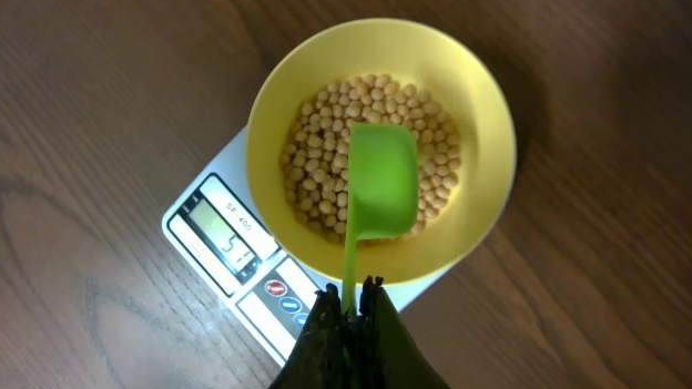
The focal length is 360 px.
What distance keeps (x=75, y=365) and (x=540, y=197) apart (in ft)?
1.196

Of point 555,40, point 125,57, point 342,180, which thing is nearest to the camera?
point 342,180

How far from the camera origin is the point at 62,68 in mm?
266

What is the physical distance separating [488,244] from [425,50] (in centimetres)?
13.5

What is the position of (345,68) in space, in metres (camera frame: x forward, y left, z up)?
(0.188, 0.000, 0.066)

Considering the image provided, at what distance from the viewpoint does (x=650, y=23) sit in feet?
0.725

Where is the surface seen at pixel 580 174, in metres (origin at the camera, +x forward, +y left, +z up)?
(0.230, -0.150, 0.013)

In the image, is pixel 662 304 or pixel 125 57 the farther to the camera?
pixel 125 57

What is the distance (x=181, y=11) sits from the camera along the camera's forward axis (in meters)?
0.253

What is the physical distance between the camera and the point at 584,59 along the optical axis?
0.226 metres

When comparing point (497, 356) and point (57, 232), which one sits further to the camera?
point (57, 232)

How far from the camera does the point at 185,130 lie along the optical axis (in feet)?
0.845

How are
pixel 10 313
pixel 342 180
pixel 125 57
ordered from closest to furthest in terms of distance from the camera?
pixel 342 180
pixel 125 57
pixel 10 313

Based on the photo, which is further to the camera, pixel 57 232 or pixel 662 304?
pixel 57 232

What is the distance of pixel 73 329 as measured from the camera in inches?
10.86

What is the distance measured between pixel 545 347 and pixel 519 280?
4.7 cm

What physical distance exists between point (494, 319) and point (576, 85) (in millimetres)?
160

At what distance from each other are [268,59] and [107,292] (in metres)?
0.214

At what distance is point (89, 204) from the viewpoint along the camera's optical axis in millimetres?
269

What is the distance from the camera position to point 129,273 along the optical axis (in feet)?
0.880

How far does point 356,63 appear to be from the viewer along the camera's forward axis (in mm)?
186

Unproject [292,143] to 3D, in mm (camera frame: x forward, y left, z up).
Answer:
(194, 29, 28)

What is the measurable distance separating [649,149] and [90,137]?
385mm
